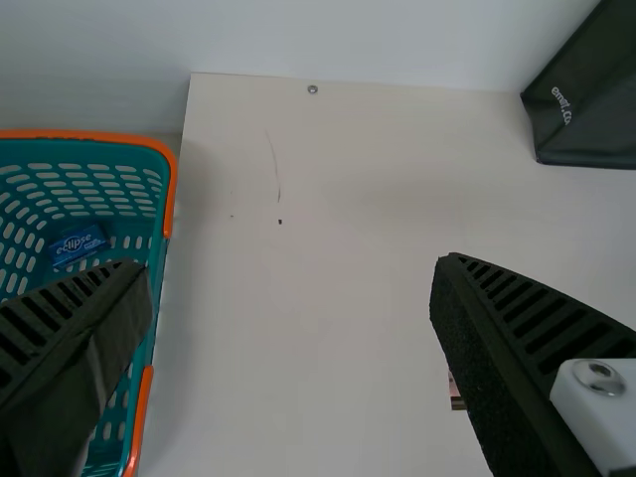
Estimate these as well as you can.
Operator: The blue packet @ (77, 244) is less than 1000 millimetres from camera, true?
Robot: yes
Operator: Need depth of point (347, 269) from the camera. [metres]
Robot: about 0.457 metres
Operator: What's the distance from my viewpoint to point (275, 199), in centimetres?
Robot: about 48.2 centimetres
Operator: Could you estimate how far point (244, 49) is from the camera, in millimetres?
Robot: about 514 millimetres
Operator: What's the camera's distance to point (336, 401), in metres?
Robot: about 0.400 metres
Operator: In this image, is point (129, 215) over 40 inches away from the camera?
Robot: no
